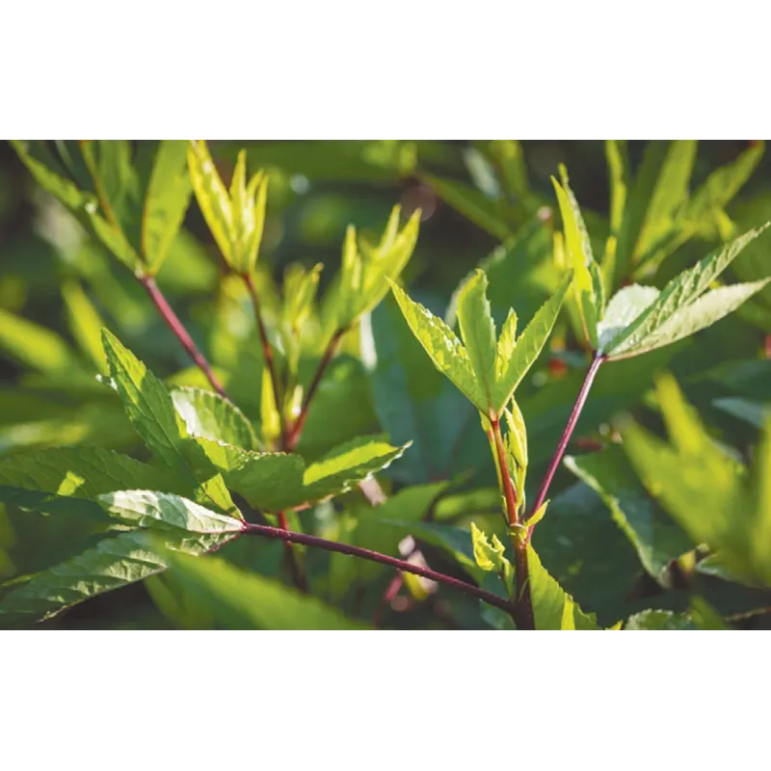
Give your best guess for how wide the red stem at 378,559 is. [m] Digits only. 0.003
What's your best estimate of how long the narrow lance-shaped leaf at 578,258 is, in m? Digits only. 0.075
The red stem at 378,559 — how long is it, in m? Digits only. 0.105
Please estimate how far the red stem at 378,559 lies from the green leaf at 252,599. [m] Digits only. 0.076
